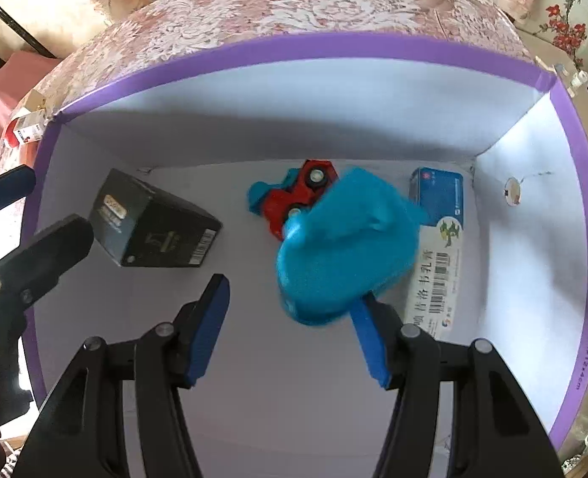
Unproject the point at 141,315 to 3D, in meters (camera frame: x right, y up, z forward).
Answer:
(-0.131, -0.069, 0.192)

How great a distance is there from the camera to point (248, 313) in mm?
179

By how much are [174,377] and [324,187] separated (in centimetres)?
12.1

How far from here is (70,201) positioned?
130 millimetres

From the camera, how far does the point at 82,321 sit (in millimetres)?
140

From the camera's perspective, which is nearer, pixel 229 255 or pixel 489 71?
pixel 489 71

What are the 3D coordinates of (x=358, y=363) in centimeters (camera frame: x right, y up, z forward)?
(4.5, -8.7, 16.3)

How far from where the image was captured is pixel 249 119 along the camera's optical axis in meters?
0.131

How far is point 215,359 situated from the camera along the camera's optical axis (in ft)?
0.588

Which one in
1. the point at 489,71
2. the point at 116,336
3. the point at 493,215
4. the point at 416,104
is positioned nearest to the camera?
the point at 489,71

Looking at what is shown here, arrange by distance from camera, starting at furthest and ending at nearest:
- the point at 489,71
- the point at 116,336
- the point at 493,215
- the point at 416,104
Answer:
1. the point at 116,336
2. the point at 493,215
3. the point at 416,104
4. the point at 489,71

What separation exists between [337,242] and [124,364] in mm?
89

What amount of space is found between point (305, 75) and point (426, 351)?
11.2 centimetres

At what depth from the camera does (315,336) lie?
0.170 metres

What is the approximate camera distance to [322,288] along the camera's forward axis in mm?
96

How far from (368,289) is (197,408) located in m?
0.183

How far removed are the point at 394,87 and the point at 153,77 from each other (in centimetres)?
11.0

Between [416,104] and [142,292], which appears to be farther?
[142,292]

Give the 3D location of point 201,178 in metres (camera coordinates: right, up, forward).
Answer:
(-0.075, 0.048, 0.196)

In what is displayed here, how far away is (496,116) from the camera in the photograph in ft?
0.317

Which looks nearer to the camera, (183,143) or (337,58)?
(337,58)

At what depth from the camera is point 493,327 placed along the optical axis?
0.133m

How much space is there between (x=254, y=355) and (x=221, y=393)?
0.048 meters
